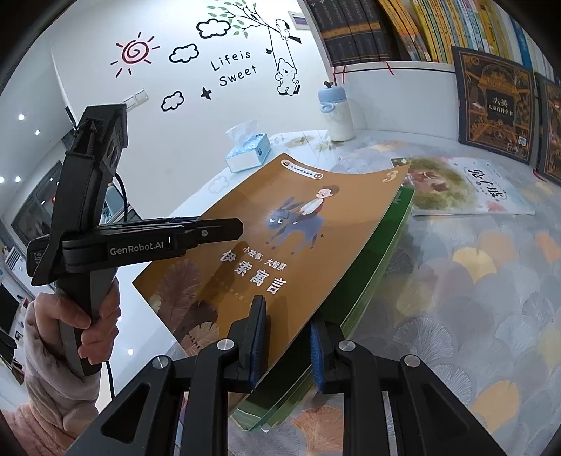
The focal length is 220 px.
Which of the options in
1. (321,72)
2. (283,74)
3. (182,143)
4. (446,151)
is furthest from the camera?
(321,72)

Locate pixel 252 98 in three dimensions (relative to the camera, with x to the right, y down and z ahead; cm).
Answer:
(-25.4, -127.2, 149.4)

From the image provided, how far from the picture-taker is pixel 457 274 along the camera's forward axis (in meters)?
0.161

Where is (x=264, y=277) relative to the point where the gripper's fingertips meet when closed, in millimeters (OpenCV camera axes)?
(-14, -16, 23)

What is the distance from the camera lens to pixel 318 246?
6.08 inches

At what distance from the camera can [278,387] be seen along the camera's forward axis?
0.102m

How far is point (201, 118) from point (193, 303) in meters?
1.554

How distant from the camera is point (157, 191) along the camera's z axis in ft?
4.011

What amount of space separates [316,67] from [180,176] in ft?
6.795

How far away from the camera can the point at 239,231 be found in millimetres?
182

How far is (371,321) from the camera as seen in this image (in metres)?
0.169

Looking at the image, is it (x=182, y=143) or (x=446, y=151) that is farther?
(x=182, y=143)

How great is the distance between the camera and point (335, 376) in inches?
2.67

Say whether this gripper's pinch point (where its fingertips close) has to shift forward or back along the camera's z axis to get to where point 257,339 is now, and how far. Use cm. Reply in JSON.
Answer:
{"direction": "back", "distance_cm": 4.5}

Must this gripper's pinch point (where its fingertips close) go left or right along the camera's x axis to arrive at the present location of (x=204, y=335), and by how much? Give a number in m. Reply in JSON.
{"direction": "left", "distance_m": 0.059}

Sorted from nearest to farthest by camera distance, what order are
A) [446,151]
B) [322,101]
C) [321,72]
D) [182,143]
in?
[446,151], [322,101], [182,143], [321,72]

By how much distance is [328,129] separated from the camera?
0.474 meters

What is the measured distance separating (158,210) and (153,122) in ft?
1.986

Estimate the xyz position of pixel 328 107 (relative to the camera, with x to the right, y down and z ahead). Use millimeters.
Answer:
(102, -319, 406)

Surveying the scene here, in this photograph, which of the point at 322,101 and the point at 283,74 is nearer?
the point at 322,101

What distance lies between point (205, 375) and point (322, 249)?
11.1 centimetres

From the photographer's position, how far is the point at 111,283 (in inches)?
5.04

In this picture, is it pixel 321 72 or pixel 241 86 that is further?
pixel 321 72

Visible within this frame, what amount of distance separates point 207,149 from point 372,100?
4.197 ft

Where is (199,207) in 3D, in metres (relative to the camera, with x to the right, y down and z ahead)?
(-0.196, -0.096, 0.472)

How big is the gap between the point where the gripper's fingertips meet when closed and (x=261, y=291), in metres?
0.022

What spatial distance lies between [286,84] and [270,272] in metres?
2.249
